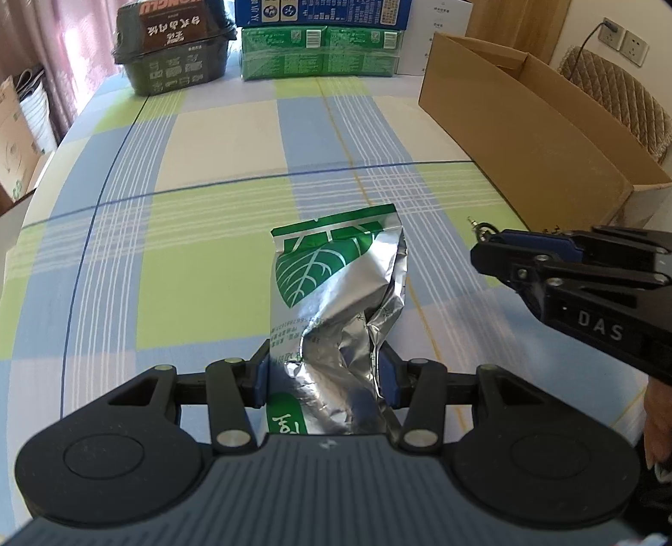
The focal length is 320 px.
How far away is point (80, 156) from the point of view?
1.028 ft

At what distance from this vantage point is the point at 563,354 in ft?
0.736

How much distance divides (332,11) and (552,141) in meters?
0.372

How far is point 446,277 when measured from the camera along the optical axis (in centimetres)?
26.1

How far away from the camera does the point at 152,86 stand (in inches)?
15.32

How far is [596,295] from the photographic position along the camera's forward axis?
97mm

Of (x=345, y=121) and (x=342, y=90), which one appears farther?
(x=342, y=90)

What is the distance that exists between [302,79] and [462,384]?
1.675 feet

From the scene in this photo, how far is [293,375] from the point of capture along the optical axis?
11.4cm

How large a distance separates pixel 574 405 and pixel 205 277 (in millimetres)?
329

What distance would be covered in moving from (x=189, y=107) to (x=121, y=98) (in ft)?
0.577

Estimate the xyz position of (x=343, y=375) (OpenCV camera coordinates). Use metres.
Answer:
(0.003, 0.039, 0.118)

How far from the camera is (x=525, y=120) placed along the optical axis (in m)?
0.259

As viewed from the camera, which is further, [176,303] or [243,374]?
[176,303]

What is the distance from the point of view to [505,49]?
36.6cm

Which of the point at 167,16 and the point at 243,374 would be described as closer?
the point at 243,374

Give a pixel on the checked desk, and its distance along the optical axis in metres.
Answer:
[206, 236], 0.263 metres

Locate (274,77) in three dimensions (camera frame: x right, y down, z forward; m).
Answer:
(-0.099, -0.320, 0.448)
